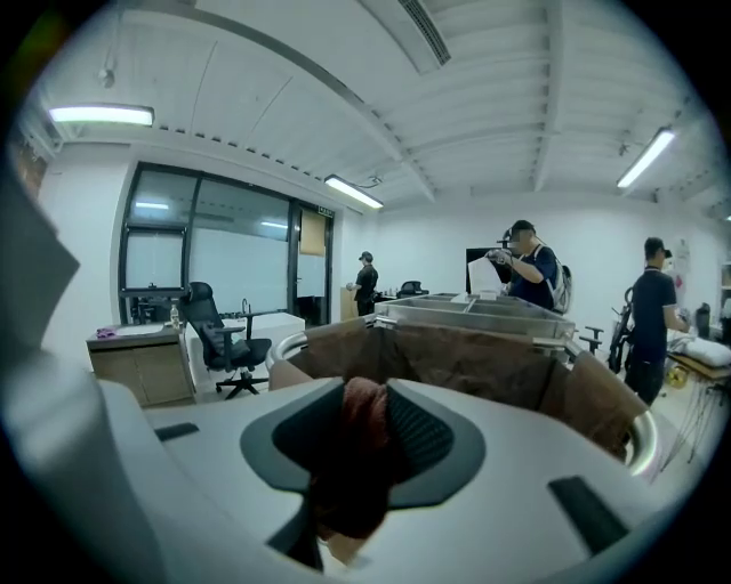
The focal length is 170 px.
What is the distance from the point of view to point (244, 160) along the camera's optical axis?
1.740m

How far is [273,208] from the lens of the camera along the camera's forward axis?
261.3 cm

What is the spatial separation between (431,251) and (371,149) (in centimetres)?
197.1

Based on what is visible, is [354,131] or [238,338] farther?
[354,131]

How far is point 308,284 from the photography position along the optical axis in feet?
10.736

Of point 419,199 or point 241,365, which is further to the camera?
point 419,199

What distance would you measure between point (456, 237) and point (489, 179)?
1182mm

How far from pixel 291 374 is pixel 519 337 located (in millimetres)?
344

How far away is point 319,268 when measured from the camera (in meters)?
3.416

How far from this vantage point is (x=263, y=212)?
2496 millimetres

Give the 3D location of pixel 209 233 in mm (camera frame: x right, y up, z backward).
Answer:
(-2241, 845, -1909)

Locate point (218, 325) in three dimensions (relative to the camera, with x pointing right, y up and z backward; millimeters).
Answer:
(-1392, -324, -1331)

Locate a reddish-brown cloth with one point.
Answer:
(363, 439)

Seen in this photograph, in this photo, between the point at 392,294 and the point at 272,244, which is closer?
the point at 272,244

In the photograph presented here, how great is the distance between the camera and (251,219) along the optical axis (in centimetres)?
236.7

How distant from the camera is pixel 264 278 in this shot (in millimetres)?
2627

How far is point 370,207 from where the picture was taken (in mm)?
3602

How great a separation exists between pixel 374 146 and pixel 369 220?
5.877 feet
